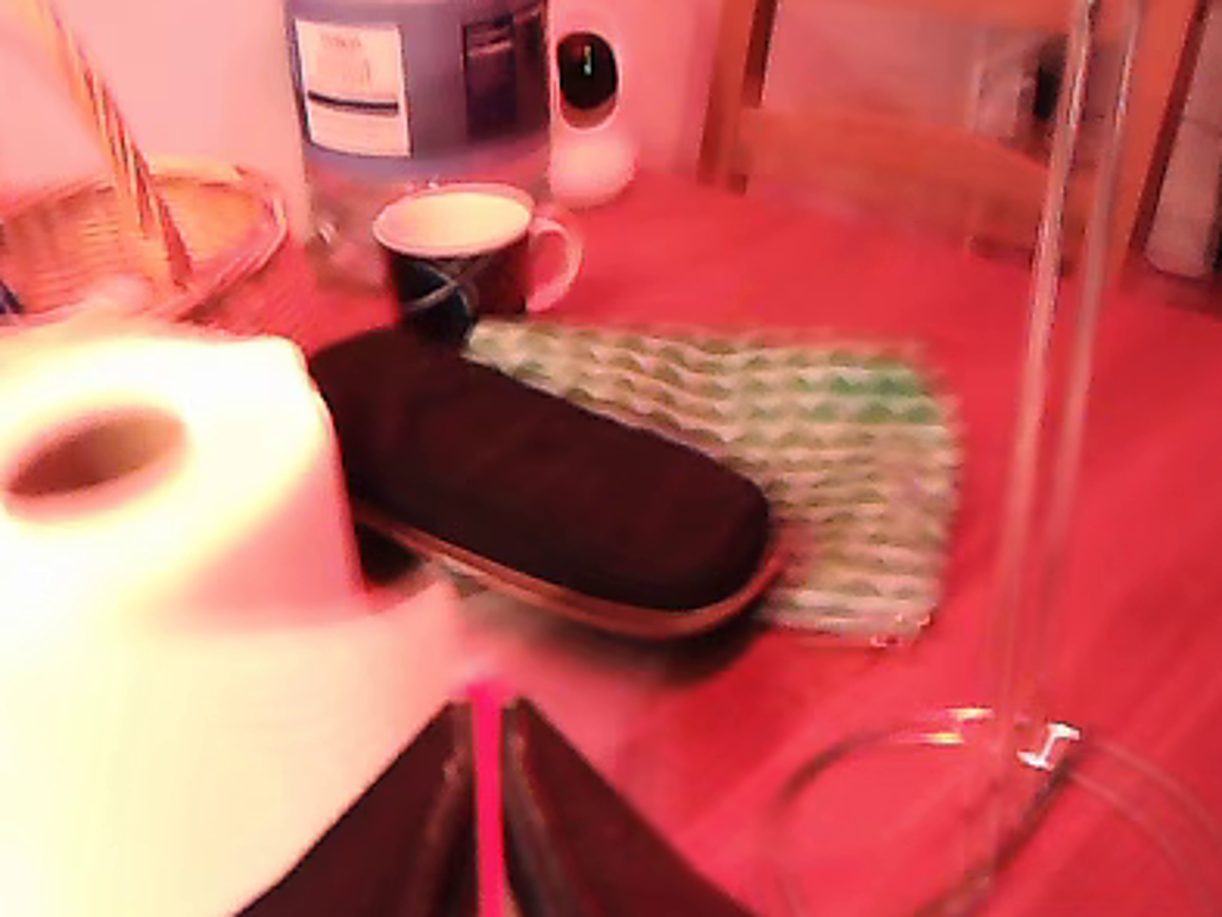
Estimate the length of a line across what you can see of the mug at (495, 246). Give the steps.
True size ≈ 10.3 cm
Edge pixels: (390, 282), (564, 224)
Size in the image = √((564 − 390)² + (282 − 224)²) = 183 px
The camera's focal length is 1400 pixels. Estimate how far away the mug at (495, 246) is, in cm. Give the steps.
Depth = focal length × true size / size in the image = 1400 × 10.3 / 183 = 78.8 cm
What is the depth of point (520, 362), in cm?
64.3
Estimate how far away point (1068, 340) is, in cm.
72.4
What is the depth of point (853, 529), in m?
0.56
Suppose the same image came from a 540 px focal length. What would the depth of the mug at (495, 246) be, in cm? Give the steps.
Depth = focal length × true size / size in the image = 540 × 10.3 / 183 = 30.4 cm
